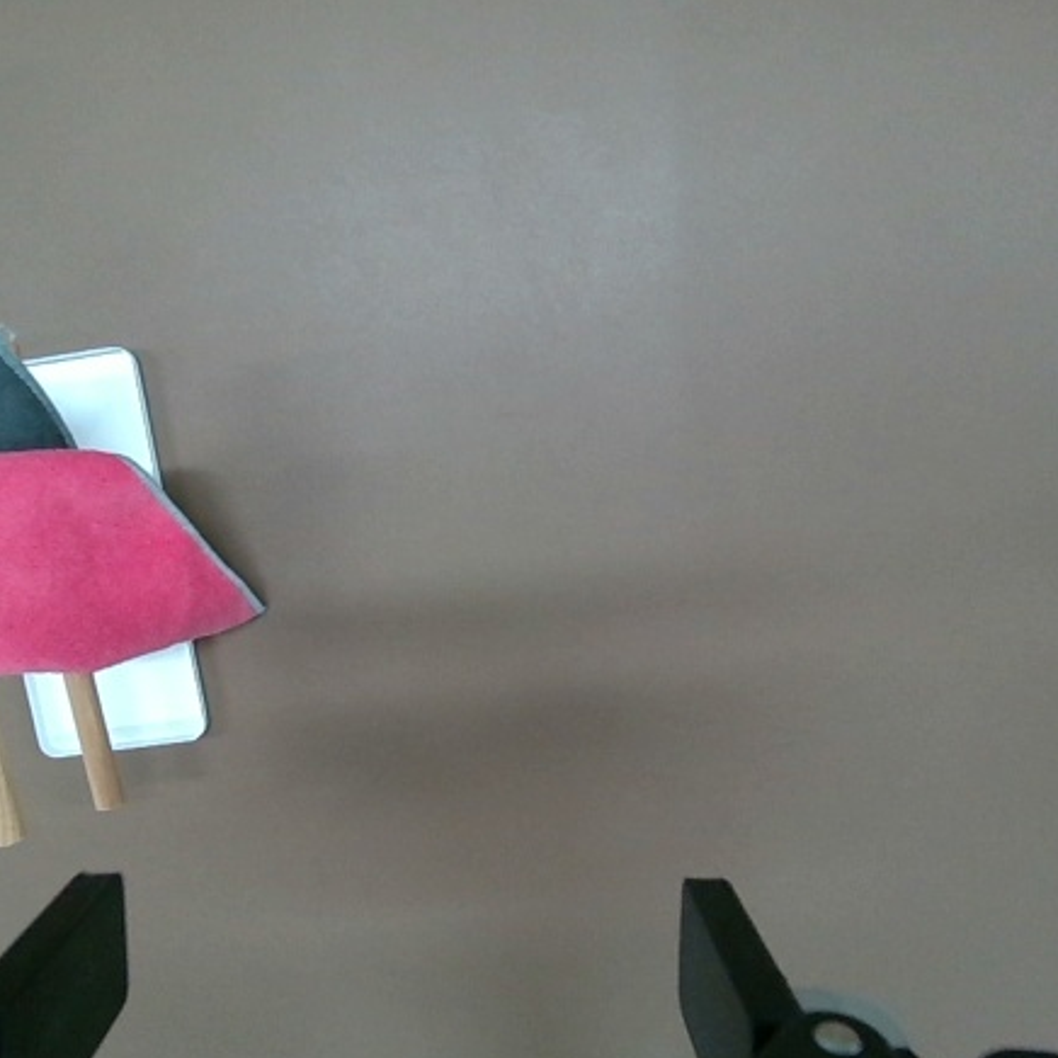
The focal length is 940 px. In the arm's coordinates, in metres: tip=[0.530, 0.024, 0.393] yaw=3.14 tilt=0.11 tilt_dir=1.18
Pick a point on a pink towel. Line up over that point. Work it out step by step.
Pink towel: at (49, 559)
Spot straight below the gripper: (479, 516)
Offset right in the image ≈ -0.203 m
Offset up in the image ≈ 0.002 m
Image right, in the arm's axes = (cos(yaw), sin(yaw)) = (cos(3.14), sin(3.14)) = (-1.000, 0.002)
Image up, in the arm's axes = (-sin(yaw), cos(yaw)) = (-0.002, -1.000)
Move = offset right × image right + offset up × image up = -0.203 × (-1.000, 0.002) + 0.002 × (-0.002, -1.000) = (0.203, -0.002) m
New position = tip + move = (0.530, 0.024) + (0.203, -0.002) = (0.733, 0.022) m
Distance to move = √(0.203² + (-0.002)²) = 0.203 m
Lined up to begin with (within 0.02 m)? 0.203 ≥ 0.02, so no
